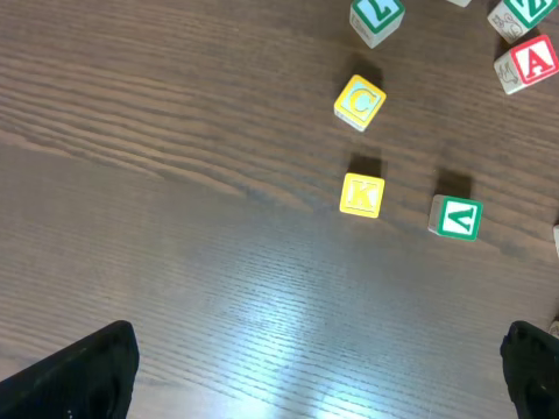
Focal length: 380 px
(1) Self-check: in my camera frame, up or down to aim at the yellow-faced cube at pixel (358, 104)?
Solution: up
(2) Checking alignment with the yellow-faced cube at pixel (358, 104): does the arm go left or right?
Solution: right
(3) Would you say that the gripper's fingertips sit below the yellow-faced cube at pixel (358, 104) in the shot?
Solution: yes
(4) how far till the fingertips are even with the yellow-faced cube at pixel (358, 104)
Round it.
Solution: 9 in
